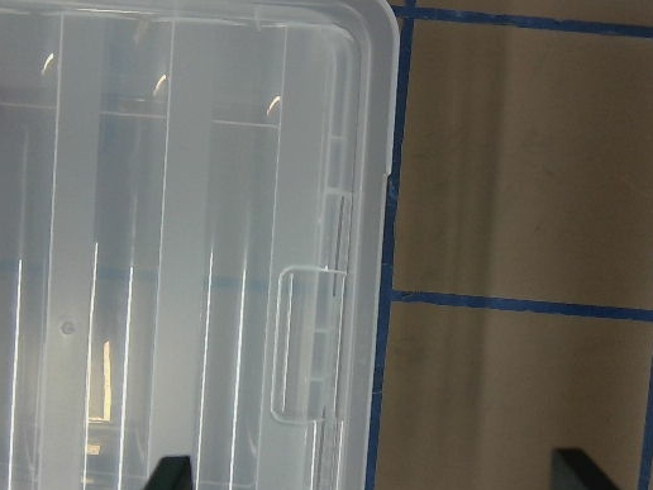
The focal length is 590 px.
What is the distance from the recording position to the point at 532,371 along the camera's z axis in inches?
19.77

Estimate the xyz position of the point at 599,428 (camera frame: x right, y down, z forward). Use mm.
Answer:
(234, 158, 504)

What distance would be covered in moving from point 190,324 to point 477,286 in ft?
0.804

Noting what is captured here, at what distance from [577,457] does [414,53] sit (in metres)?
0.413

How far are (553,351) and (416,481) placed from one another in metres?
0.162

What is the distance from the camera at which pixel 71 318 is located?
0.495 meters

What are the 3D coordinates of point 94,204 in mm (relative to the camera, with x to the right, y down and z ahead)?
(-194, -34, 492)

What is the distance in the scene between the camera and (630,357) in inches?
19.77

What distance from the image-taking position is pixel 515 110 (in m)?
0.495

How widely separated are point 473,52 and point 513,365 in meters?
0.266

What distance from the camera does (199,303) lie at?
49.5 centimetres

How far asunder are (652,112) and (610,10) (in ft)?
0.300

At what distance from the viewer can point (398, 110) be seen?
495mm

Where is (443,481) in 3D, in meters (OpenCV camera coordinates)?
(0.101, 0.204, 0.505)

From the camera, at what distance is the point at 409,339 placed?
0.500m

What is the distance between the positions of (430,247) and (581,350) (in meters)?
0.156

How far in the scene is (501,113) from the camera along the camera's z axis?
49.5 centimetres

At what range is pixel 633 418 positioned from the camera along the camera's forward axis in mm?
504
